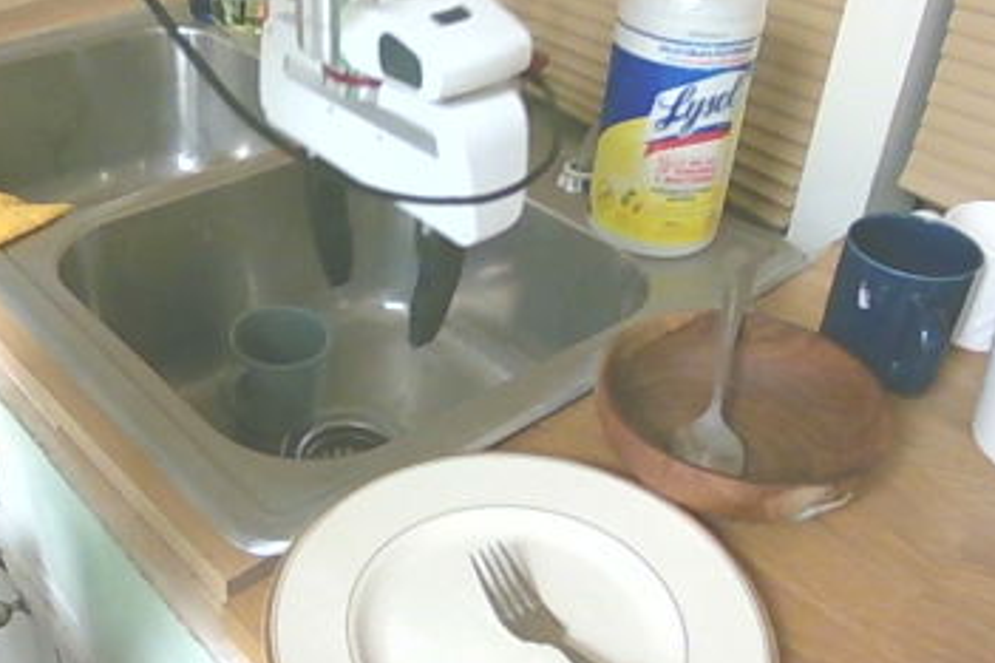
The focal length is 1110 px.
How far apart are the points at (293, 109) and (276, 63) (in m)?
0.028
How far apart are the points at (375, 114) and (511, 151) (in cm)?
8.5
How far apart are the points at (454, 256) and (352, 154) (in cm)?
8.1
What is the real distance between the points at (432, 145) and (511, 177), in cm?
4.3
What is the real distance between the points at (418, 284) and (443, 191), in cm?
7.9
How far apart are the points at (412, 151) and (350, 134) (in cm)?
5.6
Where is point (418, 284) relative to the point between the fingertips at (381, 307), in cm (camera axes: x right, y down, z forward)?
1.9, -1.0, -6.4
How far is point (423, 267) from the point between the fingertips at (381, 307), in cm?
8.0
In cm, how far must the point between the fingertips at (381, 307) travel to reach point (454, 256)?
8.6
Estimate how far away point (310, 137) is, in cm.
65.5
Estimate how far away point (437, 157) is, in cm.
56.1
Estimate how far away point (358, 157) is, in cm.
62.0
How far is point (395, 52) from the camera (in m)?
0.532
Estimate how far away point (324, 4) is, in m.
0.548
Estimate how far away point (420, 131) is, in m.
0.569
